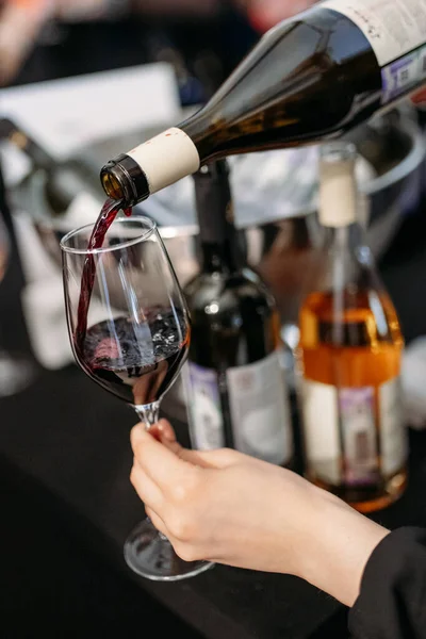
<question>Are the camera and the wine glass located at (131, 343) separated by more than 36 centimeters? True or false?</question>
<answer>True</answer>
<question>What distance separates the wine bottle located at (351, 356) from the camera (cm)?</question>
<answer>Approximately 76.7 centimeters</answer>
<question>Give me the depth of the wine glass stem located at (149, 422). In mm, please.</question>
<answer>Approximately 718 millimeters</answer>
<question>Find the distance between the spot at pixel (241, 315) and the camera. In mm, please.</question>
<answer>Approximately 737 millimeters</answer>
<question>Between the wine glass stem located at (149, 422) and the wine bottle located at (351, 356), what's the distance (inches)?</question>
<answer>Approximately 6.2 inches</answer>
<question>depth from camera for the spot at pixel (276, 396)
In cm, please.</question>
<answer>Approximately 73.7 centimeters</answer>
